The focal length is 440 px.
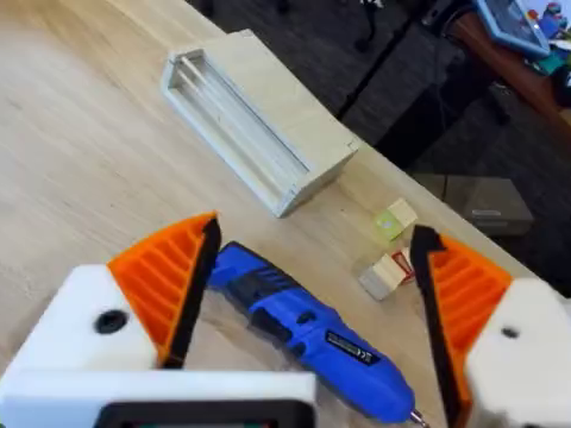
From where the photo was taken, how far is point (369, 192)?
0.510 meters

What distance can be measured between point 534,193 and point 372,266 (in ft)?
7.979

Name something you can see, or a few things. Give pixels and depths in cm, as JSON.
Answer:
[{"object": "screwdriver", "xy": [313, 327], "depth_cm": 34.3}]

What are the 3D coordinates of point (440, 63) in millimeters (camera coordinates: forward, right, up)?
(2748, 1000, 971)

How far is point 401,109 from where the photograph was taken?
2271 millimetres

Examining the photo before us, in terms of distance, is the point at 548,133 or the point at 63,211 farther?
the point at 548,133

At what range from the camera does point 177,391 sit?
93mm

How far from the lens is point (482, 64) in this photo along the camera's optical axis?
1.216 meters

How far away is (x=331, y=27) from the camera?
7.872 ft

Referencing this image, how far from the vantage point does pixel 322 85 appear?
2095mm

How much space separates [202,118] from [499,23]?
3.609ft

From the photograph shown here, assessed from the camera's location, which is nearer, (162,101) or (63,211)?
(63,211)

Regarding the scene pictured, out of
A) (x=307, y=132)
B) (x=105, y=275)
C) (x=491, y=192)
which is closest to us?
(x=105, y=275)

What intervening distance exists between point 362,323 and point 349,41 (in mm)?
2280

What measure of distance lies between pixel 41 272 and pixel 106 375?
0.854 ft

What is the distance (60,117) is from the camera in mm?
393

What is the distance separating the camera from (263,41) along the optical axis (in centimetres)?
207.8

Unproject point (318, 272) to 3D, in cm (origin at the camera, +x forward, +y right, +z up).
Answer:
(42.1, 3.2, -5.7)
